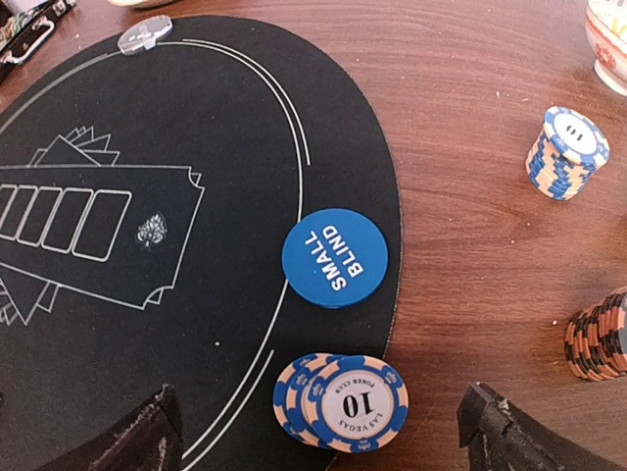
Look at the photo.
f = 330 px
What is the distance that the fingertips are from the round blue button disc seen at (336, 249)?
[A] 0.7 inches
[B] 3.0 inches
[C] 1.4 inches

B

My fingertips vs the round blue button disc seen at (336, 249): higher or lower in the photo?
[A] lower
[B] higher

A

